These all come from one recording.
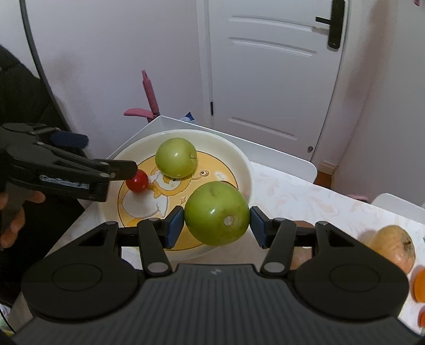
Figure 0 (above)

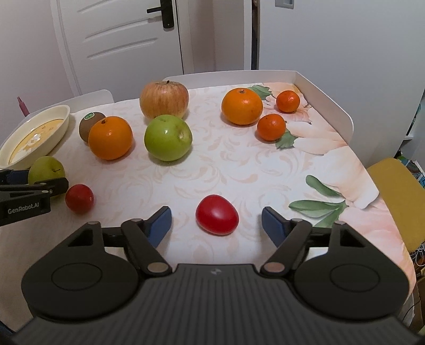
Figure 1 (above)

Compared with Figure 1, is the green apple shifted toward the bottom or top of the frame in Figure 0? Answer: bottom
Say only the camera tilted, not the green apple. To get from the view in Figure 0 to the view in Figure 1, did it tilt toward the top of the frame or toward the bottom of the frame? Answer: toward the bottom of the frame
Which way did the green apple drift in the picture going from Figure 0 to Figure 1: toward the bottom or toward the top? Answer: toward the top
